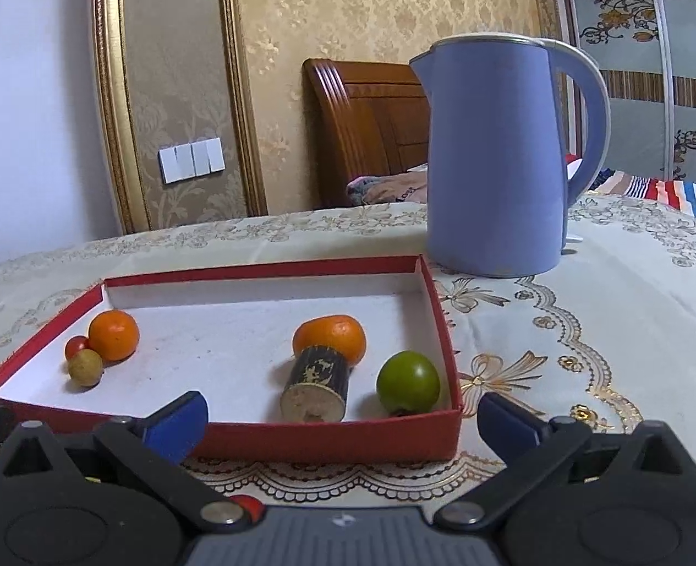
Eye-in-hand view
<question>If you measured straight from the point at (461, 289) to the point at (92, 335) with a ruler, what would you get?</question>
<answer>0.314m.</answer>
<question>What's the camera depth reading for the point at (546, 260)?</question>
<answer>0.375m.</answer>
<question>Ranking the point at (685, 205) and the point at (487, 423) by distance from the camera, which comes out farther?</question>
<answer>The point at (685, 205).</answer>
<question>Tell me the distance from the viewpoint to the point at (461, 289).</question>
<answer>0.352m.</answer>
